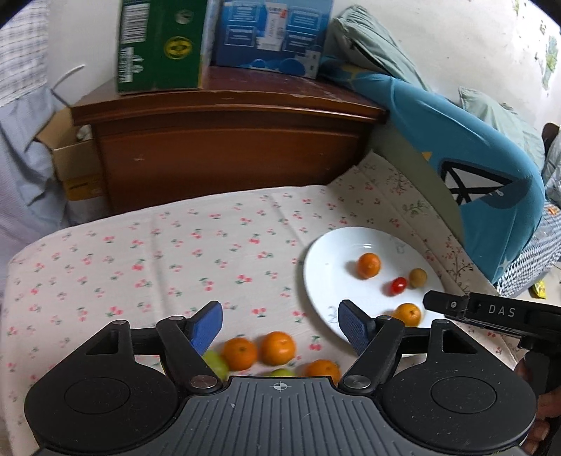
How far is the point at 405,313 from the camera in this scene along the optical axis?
0.261m

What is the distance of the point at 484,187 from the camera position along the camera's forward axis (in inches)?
9.72

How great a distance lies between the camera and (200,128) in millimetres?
329

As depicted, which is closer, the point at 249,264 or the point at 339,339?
the point at 339,339

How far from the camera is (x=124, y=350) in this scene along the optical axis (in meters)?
0.067

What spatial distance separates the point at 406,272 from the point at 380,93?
1.014 ft

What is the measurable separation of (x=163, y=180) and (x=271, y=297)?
244mm

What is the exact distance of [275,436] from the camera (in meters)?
0.043

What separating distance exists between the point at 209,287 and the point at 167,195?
0.636ft

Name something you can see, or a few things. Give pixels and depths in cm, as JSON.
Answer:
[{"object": "brown wooden nightstand", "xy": [224, 150], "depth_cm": 36.7}, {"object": "blue box", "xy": [274, 31], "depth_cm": 42.1}, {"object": "plate", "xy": [315, 253], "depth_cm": 32.9}, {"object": "blue pillow", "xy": [466, 168], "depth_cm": 26.8}, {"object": "green box", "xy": [161, 46], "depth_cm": 22.2}, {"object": "cardboard box", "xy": [73, 164], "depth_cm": 38.2}]

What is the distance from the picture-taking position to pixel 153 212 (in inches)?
13.28

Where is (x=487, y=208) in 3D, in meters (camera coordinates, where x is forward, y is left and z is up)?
(0.246, -0.253, 0.041)

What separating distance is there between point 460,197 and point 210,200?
0.352m

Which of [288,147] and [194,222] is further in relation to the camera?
[288,147]

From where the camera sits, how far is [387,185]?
39.8 centimetres

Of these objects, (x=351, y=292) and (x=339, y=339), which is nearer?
(x=339, y=339)

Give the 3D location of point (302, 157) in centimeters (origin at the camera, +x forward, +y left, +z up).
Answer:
(41.9, -3.4, 14.0)

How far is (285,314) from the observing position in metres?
0.274
